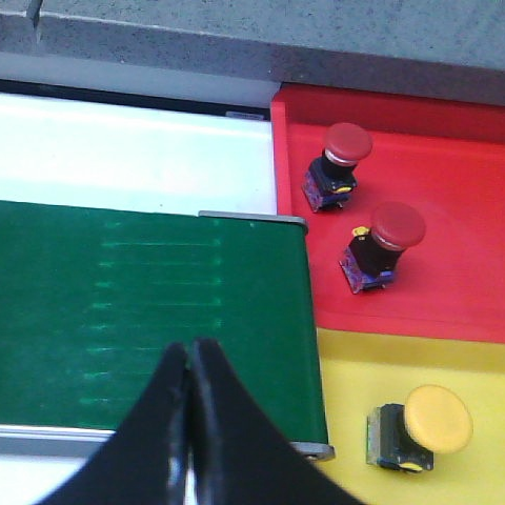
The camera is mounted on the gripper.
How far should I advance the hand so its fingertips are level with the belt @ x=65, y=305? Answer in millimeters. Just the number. 186
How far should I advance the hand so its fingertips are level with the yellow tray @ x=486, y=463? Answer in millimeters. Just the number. 183
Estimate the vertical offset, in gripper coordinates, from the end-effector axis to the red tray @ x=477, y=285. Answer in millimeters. down 116
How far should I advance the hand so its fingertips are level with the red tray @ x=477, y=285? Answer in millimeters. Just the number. 297
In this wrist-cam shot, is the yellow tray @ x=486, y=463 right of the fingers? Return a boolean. true
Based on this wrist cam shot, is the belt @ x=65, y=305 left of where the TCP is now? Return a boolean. true
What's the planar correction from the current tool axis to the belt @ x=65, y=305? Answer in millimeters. left 80, then down 78
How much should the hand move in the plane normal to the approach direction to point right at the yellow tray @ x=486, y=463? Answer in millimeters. right 199, then down 196
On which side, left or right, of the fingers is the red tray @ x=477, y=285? right
